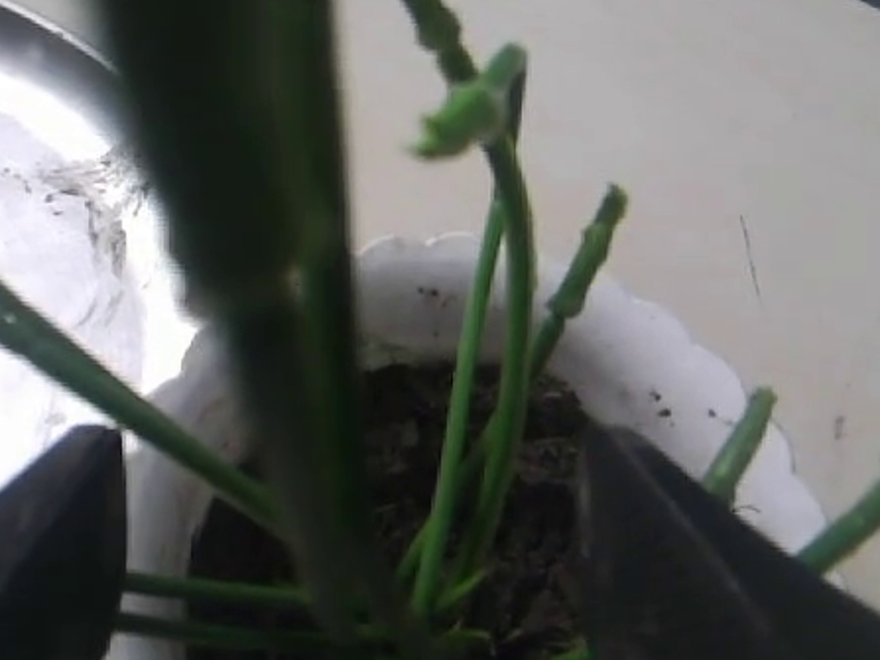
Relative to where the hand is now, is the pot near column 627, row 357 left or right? right
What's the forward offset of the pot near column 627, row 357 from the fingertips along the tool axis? 6.7 cm
